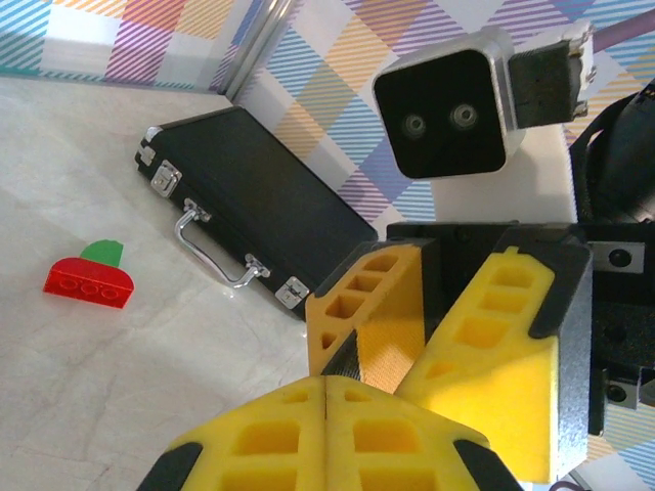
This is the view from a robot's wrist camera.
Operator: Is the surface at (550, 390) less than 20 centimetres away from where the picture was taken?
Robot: Yes.
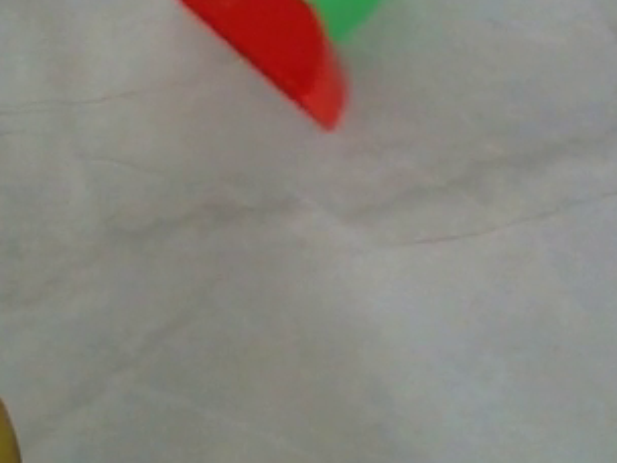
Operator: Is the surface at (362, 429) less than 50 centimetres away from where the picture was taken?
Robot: Yes.
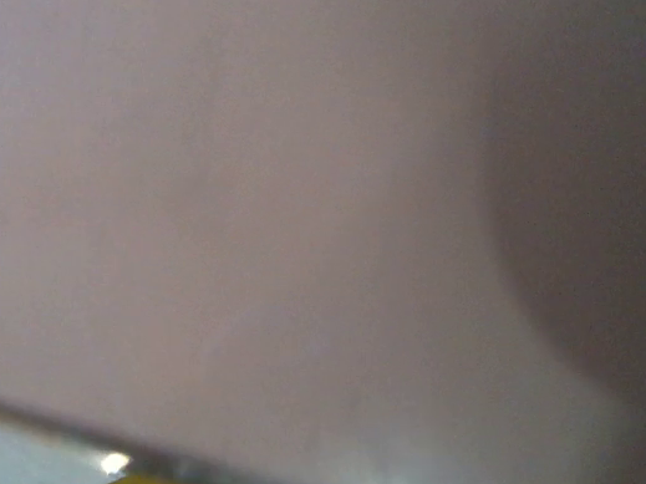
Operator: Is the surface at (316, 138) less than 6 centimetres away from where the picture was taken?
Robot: No.
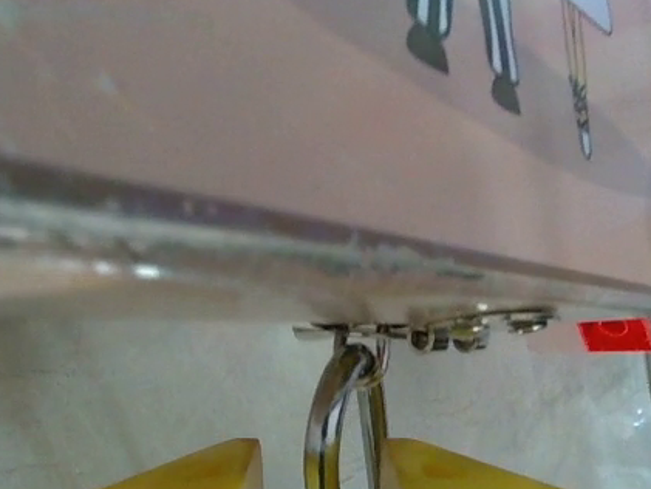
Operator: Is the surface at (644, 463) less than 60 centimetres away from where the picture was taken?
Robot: Yes.
